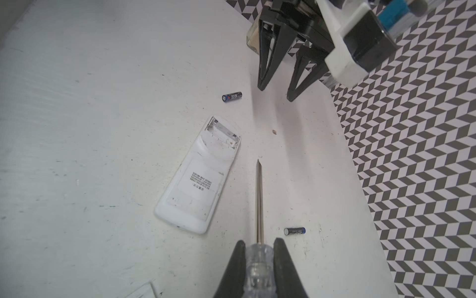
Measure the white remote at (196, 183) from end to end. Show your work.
True size ≈ 15.7 cm
Opposite edges: (177, 226), (226, 120)
Apparent size = √((226 - 177)² + (226 - 120)²) = 117 px
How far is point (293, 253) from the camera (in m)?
0.258
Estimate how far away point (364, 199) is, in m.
0.511
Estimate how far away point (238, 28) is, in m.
0.445
